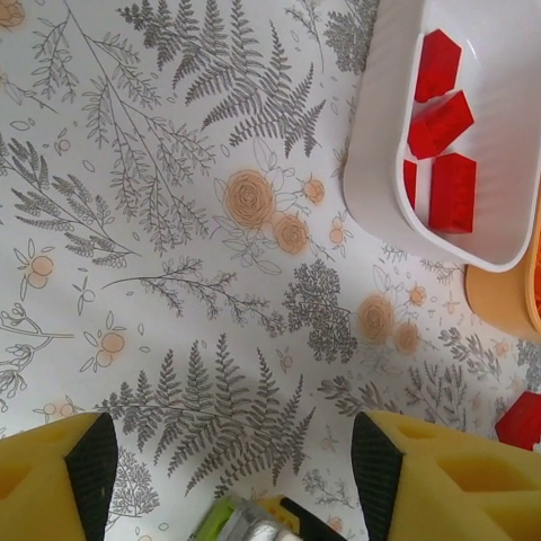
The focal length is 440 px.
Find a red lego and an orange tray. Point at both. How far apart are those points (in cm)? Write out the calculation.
Red lego: pixel (436, 129), depth ≈ 35.4 cm
Orange tray: pixel (500, 298), depth ≈ 37.4 cm
Gap in the image plane ≈ 15.3 cm
Depth gap = 37.4 − 35.4 = 2.0 cm
Distance = √(gap in the image plane² + depth gap²) = √(15.3² + 2.0²) = 15.4 cm
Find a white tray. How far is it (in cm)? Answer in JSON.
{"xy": [506, 40], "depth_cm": 38.7}
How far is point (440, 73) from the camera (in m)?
0.35
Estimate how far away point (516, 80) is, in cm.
39.0
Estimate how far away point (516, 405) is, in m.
0.45
